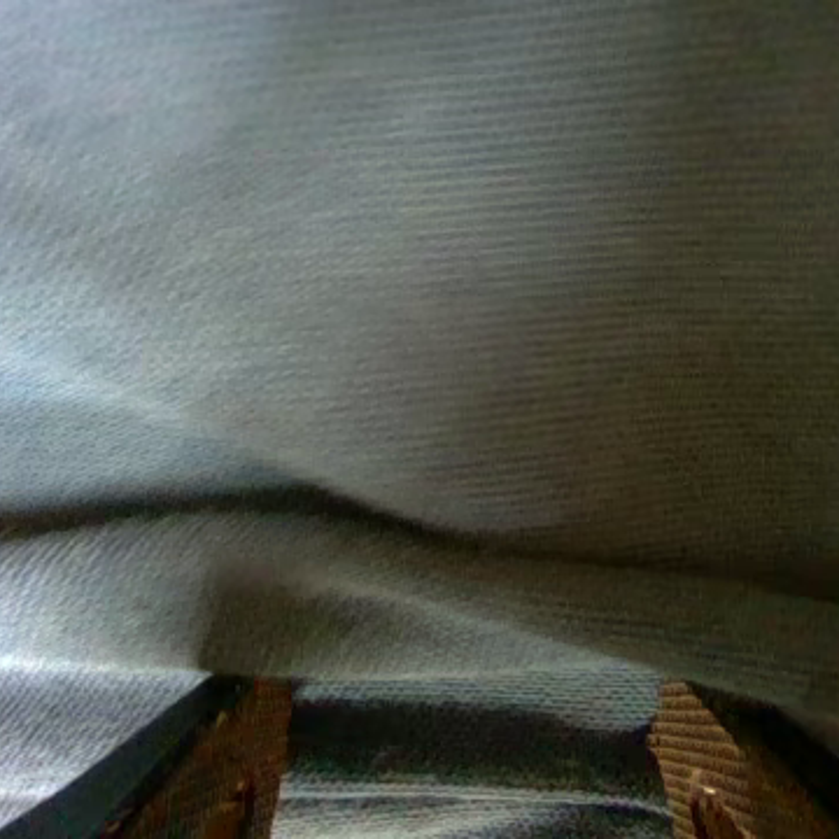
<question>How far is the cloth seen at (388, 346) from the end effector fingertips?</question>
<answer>It's 4.7 centimeters.</answer>
